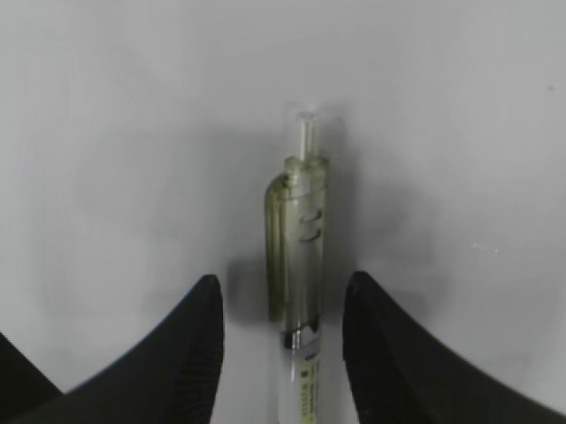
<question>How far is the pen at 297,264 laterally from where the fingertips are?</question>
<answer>Right 0.4 cm</answer>
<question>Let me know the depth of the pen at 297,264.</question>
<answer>About 10.9 cm</answer>
